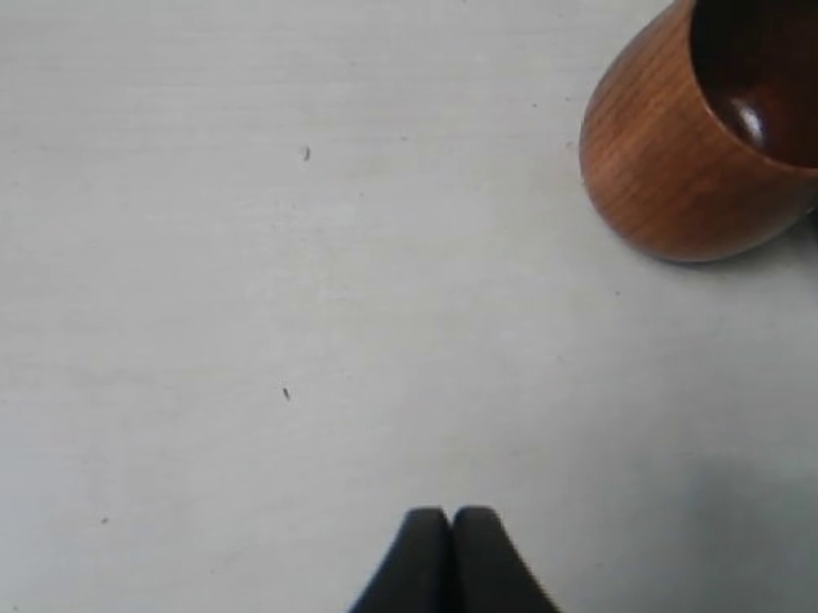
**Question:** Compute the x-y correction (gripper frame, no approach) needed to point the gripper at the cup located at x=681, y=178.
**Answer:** right: 6.5 cm; up: 3.9 cm

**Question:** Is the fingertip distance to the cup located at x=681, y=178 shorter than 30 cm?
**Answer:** yes

